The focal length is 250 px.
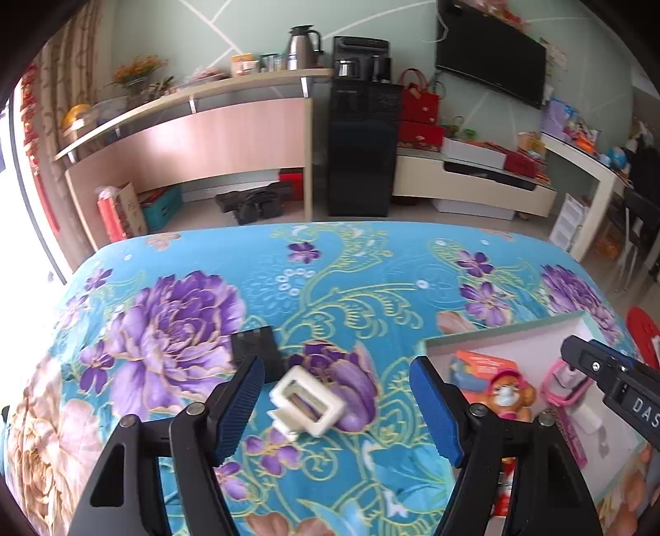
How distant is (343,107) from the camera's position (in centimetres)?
90.2

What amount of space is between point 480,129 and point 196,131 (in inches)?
70.24

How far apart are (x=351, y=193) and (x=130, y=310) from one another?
1147mm

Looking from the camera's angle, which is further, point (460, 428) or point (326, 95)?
point (326, 95)

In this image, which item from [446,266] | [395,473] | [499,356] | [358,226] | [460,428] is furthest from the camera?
[358,226]

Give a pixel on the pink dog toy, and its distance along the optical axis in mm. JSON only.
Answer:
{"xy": [508, 394], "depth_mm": 141}

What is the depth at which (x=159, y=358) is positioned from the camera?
213 mm

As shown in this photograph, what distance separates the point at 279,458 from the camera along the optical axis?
6.35 inches

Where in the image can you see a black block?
(255,350)

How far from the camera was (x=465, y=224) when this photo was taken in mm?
1333

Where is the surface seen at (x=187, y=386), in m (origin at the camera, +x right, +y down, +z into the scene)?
(-0.139, 0.090, 0.198)

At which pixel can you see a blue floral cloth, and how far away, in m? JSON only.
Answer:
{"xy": [338, 271], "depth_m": 0.310}

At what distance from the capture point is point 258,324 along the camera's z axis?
9.98 inches

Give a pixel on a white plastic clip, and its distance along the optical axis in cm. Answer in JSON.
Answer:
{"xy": [306, 400], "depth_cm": 18.8}

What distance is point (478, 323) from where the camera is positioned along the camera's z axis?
0.858ft

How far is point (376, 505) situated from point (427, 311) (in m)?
0.207

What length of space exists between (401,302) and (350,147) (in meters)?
1.028

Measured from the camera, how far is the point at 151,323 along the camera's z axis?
9.60 inches

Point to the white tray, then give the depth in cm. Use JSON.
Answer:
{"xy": [508, 335], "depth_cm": 22.9}

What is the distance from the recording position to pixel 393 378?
218mm

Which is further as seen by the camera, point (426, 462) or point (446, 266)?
point (446, 266)

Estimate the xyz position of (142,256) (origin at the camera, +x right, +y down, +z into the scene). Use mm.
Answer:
(-321, -57, 332)
